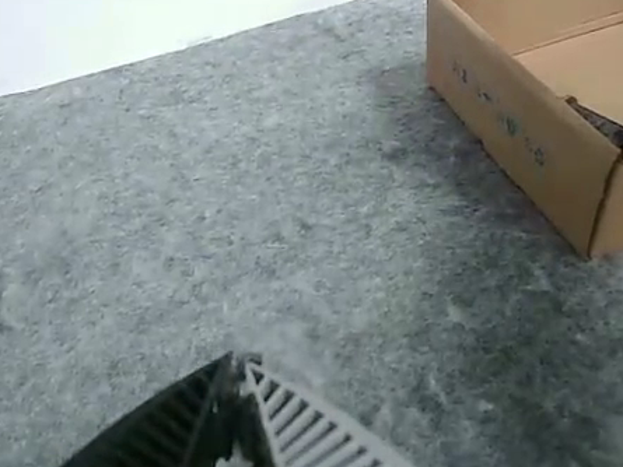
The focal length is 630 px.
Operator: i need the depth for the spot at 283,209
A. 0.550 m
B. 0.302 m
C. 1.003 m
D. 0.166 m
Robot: B
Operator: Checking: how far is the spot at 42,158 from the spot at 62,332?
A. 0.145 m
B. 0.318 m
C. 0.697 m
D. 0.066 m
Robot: A
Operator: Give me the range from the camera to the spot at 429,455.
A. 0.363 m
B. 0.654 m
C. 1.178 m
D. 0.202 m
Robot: D
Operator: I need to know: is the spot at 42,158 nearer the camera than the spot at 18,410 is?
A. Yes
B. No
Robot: B
